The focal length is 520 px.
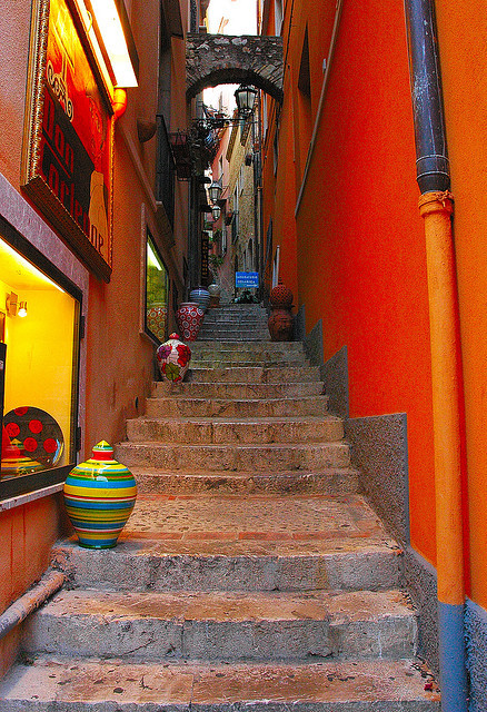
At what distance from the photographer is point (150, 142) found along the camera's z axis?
5250 millimetres

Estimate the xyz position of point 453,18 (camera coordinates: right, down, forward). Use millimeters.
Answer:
(770, -1239, 1896)

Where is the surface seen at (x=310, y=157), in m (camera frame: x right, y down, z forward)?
(0.75, -2.21, 5.74)

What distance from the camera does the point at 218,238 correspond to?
28.5 m

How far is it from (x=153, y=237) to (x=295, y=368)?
2.04 metres

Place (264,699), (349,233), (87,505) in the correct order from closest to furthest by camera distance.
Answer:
(264,699), (87,505), (349,233)

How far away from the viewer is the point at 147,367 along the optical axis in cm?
500

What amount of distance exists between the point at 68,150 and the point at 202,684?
247 cm

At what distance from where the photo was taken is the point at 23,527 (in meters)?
2.22

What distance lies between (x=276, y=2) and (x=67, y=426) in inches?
492

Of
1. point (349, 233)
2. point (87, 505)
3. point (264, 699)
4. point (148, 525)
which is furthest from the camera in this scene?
point (349, 233)

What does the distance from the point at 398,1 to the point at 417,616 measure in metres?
2.88

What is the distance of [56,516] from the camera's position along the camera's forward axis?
2621mm

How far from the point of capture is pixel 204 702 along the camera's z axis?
1791 mm

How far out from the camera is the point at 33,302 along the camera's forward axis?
100 inches

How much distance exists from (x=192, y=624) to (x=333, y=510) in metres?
1.26

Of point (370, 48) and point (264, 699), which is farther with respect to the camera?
point (370, 48)

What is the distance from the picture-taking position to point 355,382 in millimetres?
3678

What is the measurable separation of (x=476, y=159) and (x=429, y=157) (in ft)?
0.75

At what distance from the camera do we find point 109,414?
364 centimetres

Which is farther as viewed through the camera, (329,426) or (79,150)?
(329,426)

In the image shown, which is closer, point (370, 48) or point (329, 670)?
point (329, 670)

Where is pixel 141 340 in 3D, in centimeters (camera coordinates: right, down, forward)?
(-94, -14, 478)
